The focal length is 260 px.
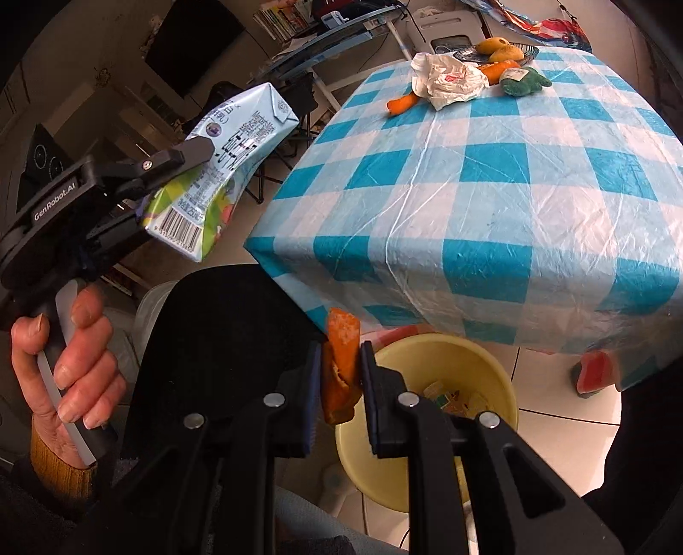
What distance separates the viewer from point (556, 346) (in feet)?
0.594

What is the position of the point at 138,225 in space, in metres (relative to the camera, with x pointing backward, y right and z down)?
(-0.149, -0.151, -0.046)

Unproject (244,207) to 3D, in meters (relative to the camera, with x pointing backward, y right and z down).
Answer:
(-1.544, -0.613, -0.508)

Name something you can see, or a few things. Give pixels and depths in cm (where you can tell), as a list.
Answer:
- yellow bin (384, 470): 30.1 cm
- green plush toy (523, 81)
- crumpled white wrapper (448, 77): 20.8 cm
- checked table (491, 179): 15.1 cm
- carton (222, 171): 14.9 cm
- orange peel (342, 367): 10.8 cm

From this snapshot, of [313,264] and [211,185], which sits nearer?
[211,185]

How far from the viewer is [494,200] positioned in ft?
0.466

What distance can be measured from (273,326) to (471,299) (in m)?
0.231

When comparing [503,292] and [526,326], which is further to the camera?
[526,326]

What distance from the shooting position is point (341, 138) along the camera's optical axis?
305 millimetres

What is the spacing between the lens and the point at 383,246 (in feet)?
0.571

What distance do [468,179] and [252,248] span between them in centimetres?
22.2

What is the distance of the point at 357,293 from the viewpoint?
0.256 meters

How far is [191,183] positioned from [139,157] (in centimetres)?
489.5

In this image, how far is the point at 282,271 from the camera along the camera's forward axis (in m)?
0.287

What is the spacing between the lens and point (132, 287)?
247.7 cm

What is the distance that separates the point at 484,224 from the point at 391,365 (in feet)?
0.801

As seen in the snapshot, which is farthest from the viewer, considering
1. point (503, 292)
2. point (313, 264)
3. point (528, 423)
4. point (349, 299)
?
point (528, 423)

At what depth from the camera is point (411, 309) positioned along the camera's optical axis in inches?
9.43
